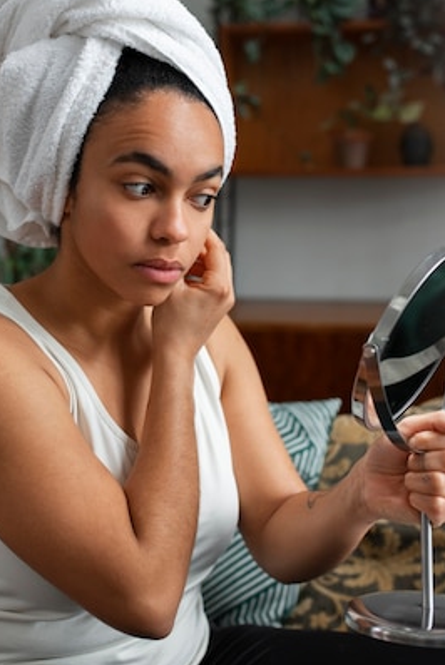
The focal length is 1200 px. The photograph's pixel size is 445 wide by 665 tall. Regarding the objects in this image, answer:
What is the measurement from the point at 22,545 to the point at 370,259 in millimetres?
2912

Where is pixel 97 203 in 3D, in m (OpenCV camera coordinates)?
(-0.12, -0.12, 1.13)

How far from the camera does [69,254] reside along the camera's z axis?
1239mm

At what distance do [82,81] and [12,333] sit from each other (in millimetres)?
255

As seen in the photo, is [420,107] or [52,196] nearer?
[52,196]

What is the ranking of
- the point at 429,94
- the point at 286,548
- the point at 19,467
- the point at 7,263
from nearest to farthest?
the point at 19,467 → the point at 286,548 → the point at 7,263 → the point at 429,94

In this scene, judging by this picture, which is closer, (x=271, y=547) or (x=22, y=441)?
(x=22, y=441)

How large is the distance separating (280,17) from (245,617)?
7.62 ft

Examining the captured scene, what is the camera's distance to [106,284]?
123 cm

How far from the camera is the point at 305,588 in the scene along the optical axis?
1.85 m

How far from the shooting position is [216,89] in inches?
46.5

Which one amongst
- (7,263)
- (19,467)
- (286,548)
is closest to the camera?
(19,467)

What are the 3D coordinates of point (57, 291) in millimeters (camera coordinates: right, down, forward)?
(-173, -43, 1251)

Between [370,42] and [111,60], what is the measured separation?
266 centimetres

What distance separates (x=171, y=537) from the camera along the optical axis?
3.56 ft

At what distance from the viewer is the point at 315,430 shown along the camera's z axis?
6.28 ft

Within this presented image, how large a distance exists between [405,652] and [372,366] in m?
0.50

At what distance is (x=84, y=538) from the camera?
1050mm

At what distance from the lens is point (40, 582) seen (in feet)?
3.72

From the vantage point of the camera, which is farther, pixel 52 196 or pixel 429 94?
pixel 429 94

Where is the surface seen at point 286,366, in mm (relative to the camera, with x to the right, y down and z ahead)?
(183, 97, 3426)

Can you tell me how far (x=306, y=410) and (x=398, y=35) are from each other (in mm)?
1826

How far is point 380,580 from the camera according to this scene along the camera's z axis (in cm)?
181
